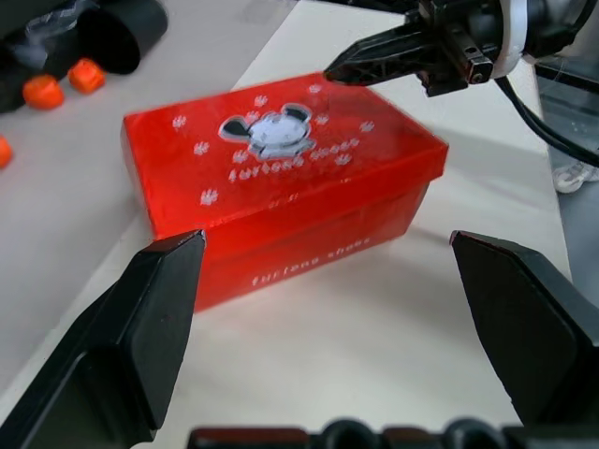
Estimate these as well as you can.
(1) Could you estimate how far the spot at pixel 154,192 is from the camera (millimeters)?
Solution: 229 millimeters
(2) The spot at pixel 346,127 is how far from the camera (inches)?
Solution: 10.8 inches
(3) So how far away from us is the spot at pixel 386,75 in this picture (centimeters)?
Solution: 25.5 centimeters
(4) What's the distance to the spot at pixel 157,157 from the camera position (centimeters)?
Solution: 25.0 centimeters
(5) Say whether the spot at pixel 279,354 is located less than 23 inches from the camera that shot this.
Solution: yes
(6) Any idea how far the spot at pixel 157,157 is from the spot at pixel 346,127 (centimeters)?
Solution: 13.6 centimeters
